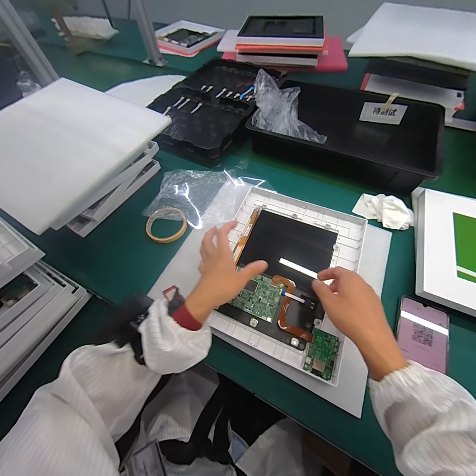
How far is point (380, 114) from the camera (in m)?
0.60
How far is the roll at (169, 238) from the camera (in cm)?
46.9
